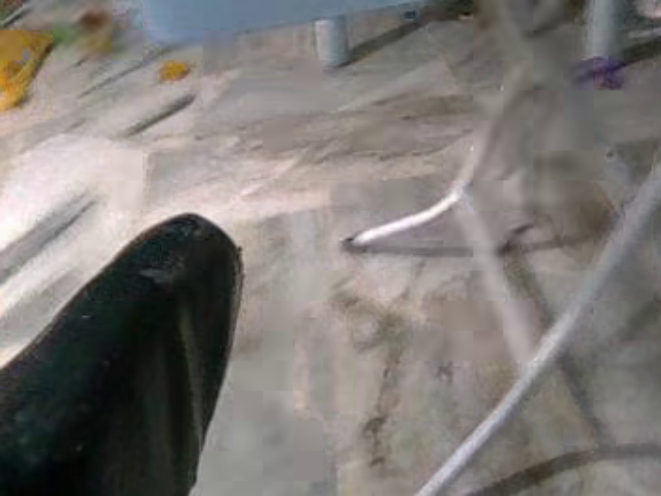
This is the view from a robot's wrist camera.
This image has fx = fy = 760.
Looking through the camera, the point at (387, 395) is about 40 in away.
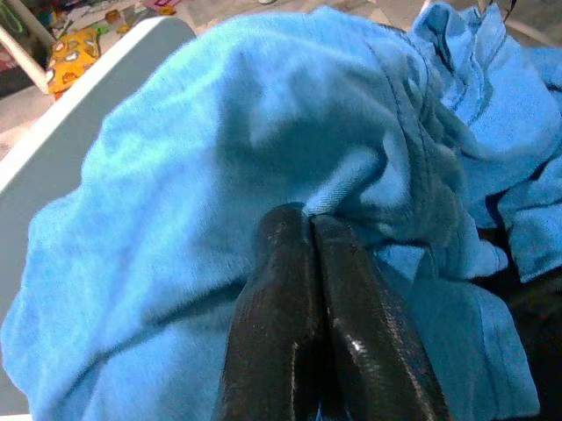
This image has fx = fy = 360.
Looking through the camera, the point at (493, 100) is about 8 in away.
